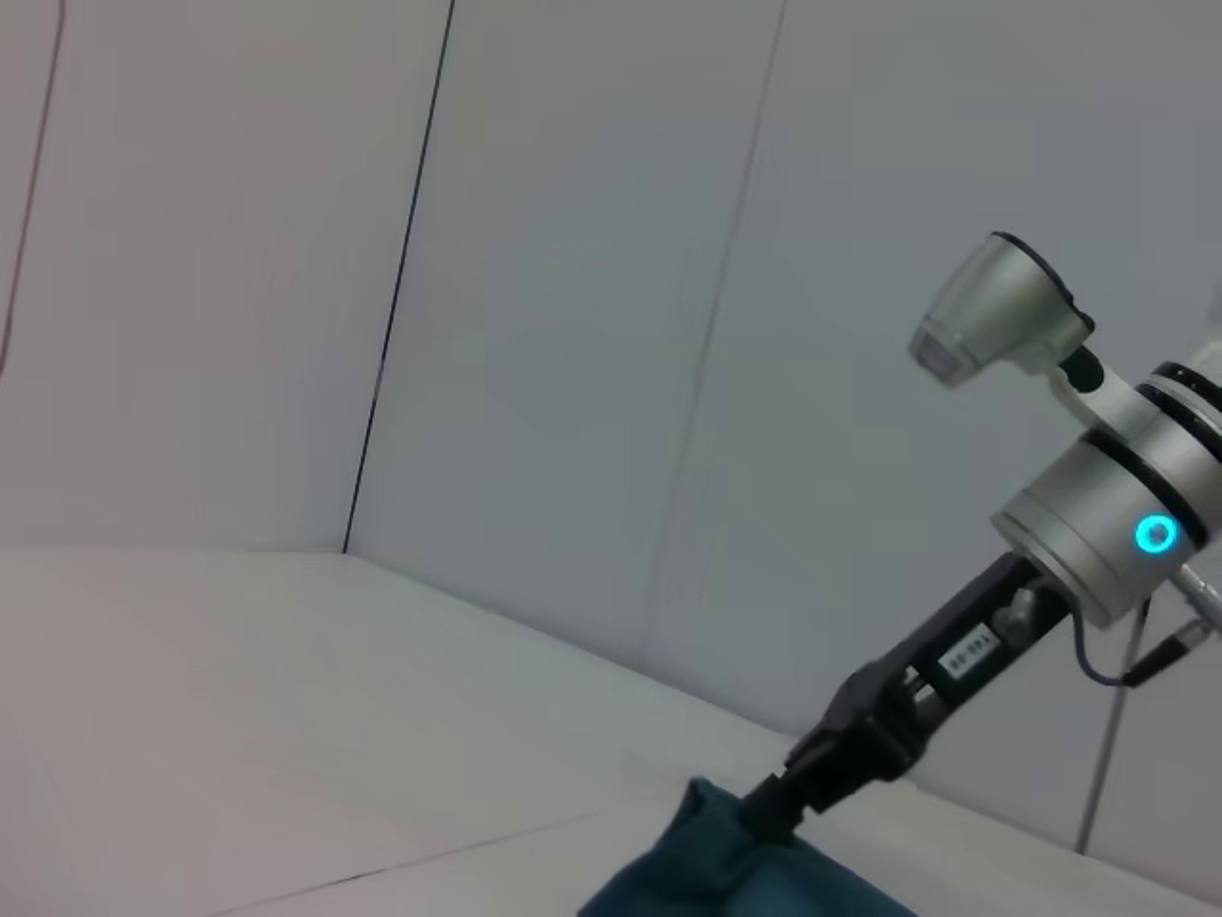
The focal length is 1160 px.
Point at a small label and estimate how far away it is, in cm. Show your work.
Pixel: (982, 640)
Edge pixels: (946, 672), (992, 631)
Size in pixels = √((992 - 946)² + (672 - 631)²) = 62 px
Actual size ≈ 2.7 cm
Distance from the camera = focal length × actual size / size in pixels = 1160 × 2.7 / 62 = 50.5 cm
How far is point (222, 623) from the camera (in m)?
0.892
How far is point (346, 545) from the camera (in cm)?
124.6
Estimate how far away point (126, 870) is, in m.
0.496
